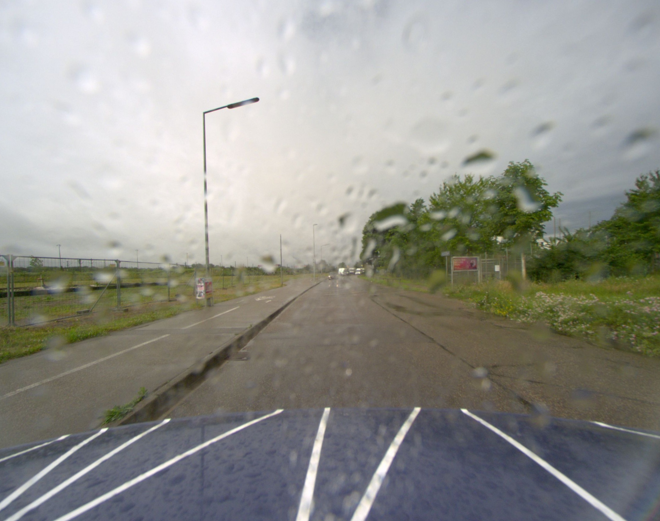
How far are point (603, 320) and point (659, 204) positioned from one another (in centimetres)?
2783

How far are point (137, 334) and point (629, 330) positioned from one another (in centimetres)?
1112

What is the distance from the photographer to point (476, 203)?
72.0 ft

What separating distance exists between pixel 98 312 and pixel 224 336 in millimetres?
8866

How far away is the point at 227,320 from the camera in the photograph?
8551 mm

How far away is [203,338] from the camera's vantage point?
634 centimetres

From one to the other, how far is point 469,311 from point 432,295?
5506mm

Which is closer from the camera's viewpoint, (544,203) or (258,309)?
(258,309)

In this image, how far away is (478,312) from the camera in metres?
9.80

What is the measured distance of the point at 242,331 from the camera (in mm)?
6880

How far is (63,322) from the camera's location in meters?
8.90

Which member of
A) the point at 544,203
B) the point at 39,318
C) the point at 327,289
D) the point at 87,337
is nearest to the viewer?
the point at 87,337

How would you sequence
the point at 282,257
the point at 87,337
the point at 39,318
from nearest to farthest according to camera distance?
the point at 87,337
the point at 39,318
the point at 282,257

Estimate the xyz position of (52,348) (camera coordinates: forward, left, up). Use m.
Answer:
(5.33, 5.69, -1.79)

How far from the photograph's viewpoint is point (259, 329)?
7.48m

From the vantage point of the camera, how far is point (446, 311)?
10.1 metres

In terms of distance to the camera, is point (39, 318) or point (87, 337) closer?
point (87, 337)

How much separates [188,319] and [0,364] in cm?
485

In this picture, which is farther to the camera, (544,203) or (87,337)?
(544,203)

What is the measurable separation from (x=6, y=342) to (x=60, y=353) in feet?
5.14

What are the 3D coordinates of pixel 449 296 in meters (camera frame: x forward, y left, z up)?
(14.29, -6.39, -1.96)

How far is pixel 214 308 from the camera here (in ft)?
37.5

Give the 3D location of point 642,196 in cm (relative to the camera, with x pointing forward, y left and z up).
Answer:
(2350, -2690, 545)
